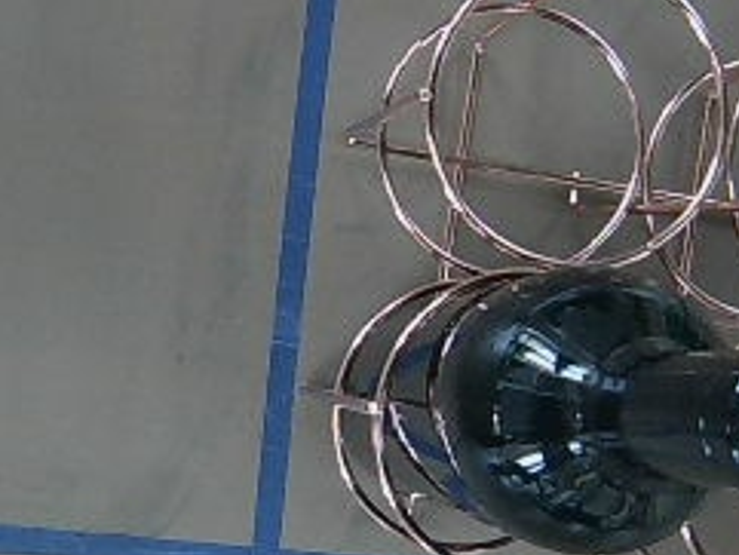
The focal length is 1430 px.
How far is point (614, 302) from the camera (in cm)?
34.3
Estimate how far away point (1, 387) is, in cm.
49.1
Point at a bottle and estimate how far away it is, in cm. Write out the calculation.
Pixel: (571, 403)
Edge pixels: (589, 552), (674, 296)
Apparent size = sqrt((674 - 589)**2 + (552 - 296)**2) = 270 px
True size ~ 6.5 cm
Distance from the camera = focal length * true size / apparent size = 1430 * 6.5 / 270 = 34.4 cm
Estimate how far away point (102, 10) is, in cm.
49.1
